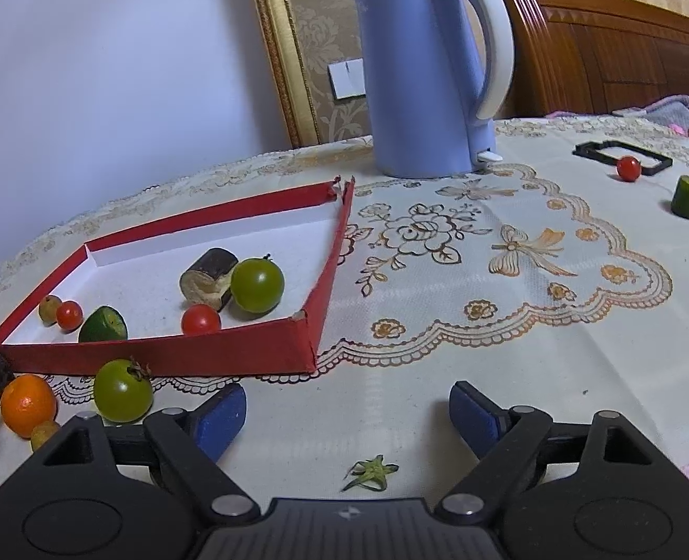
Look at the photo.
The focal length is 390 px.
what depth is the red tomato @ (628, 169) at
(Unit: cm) 30.6 centimeters
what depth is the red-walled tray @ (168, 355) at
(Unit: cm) 19.2 centimeters
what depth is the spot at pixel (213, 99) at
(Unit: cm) 88.6 centimeters
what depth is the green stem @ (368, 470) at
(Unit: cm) 13.7 centimeters
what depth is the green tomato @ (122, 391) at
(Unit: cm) 17.2 centimeters
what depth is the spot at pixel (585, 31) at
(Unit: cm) 79.4 centimeters
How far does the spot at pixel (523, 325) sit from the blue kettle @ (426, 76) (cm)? 27.9 centimeters
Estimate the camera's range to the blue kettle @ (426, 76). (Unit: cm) 35.0 centimeters
